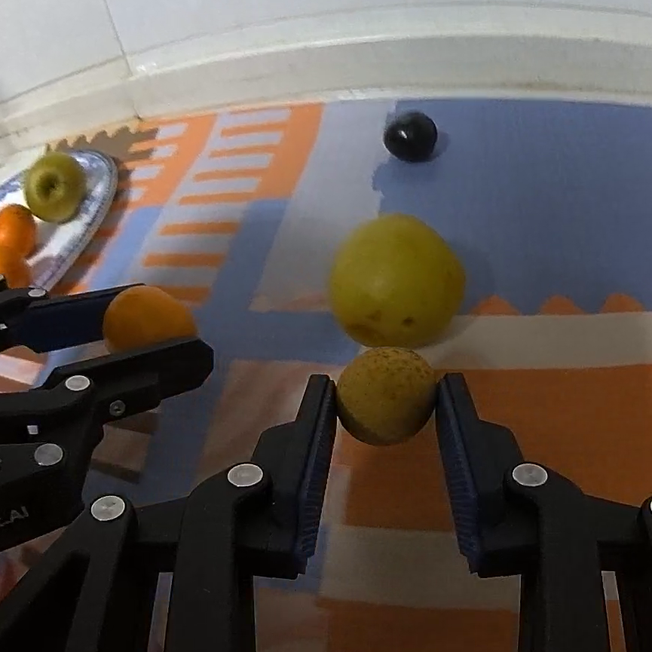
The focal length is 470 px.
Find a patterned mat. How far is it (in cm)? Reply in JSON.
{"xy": [604, 422], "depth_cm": 14.7}
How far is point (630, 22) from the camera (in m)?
0.278
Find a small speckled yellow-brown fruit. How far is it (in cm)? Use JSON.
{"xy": [386, 396], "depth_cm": 10.7}
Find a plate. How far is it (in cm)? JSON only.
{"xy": [92, 203], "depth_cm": 26.6}
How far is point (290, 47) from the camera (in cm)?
32.0
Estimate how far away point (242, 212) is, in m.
0.251
